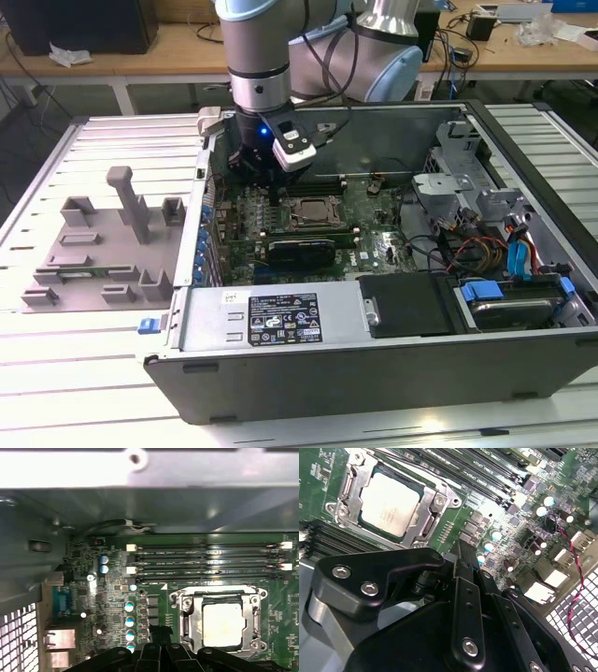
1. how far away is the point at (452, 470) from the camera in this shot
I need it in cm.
~15.6 centimetres
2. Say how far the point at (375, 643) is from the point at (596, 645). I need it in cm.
~14.2 centimetres
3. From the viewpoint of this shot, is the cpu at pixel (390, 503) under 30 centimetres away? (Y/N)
Y
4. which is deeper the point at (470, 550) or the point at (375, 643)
The point at (470, 550)
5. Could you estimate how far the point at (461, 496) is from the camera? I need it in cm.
~16.6 centimetres
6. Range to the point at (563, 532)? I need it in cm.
~15.6 centimetres
